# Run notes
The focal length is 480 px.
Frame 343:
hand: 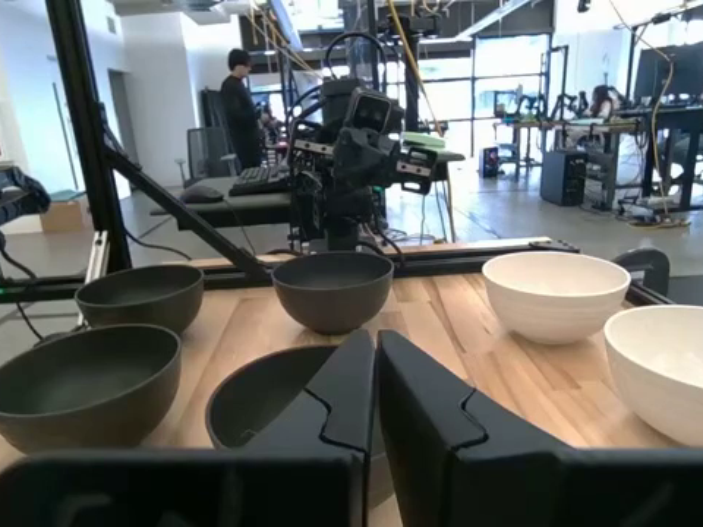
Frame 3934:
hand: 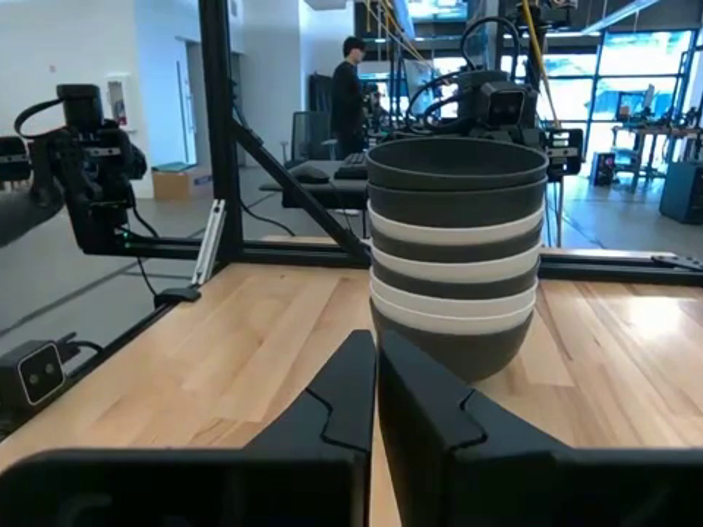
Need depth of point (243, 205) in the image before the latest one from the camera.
Estimated at 1.19 m.
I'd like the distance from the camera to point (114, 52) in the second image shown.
About 4.82 m from the camera.
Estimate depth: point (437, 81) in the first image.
Point (437, 81) in the first image sits about 5.13 m away.
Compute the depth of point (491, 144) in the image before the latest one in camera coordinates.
Estimated at 5.35 m.
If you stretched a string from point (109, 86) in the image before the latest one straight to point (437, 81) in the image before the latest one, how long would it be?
About 3.53 m, straight-line.
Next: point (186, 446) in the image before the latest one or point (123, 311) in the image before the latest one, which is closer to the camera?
It's point (186, 446) in the image before the latest one.
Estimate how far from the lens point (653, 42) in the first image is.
Roughly 4.69 m from the viewpoint.
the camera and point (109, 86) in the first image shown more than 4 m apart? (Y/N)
Y
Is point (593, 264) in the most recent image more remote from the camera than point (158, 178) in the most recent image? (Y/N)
N
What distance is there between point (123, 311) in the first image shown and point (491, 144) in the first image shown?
roughly 5.34 m
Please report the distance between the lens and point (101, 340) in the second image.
Somewhere near 0.53 m.
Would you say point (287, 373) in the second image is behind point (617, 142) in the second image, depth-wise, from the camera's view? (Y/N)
N
